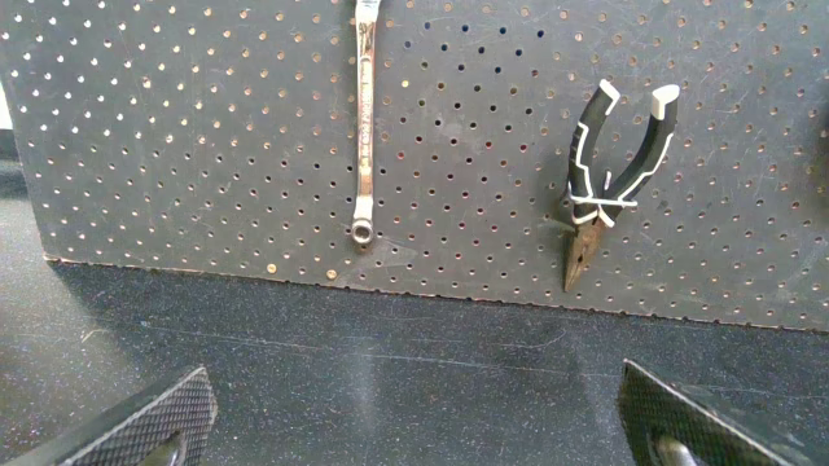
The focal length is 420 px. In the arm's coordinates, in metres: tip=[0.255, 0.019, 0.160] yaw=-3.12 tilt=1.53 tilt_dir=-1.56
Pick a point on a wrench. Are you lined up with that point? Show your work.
Wrench: at (364, 157)
Where the gripper would land, going straight down: below the picture
Error right in the picture ≈ -0.043 m
Error up in the picture ≈ 0.236 m
Picture right, in the arm's axes = (cos(yaw), sin(yaw)) = (cos(-3.12), sin(-3.12)) = (-1.000, -0.022)
Picture up, in the arm's axes = (-sin(yaw), cos(yaw)) = (0.022, -1.000)
Move = error right × picture right + error up × picture up = -0.043 × (-1.000, -0.022) + 0.236 × (0.022, -1.000) = (0.048, -0.235) m
New position = tip + move = (0.255, 0.019) + (0.048, -0.235) = (0.303, -0.216) m
Length of the move = √(0.048² + (-0.235)²) = 0.240 m
Lined up (within 0.02 m)? 0.240 ≥ 0.02, so no
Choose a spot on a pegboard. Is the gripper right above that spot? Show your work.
Pegboard: at (183, 99)
Where the gripper would land, going straight down: below the picture
Error right in the picture ≈ -0.185 m
Error up in the picture ≈ 0.249 m
Picture right, in the arm's axes = (cos(yaw), sin(yaw)) = (cos(-3.12), sin(-3.12)) = (-1.000, -0.022)
Picture up, in the arm's axes = (-sin(yaw), cos(yaw)) = (0.022, -1.000)
Move = error right × picture right + error up × picture up = -0.185 × (-1.000, -0.022) + 0.249 × (0.022, -1.000) = (0.190, -0.245) m
New position = tip + move = (0.255, 0.019) + (0.190, -0.245) = (0.445, -0.226) m
Length of the move = √(0.190² + (-0.245)²) = 0.310 m
Lined up (within 0.02 m)? 0.310 ≥ 0.02, so no
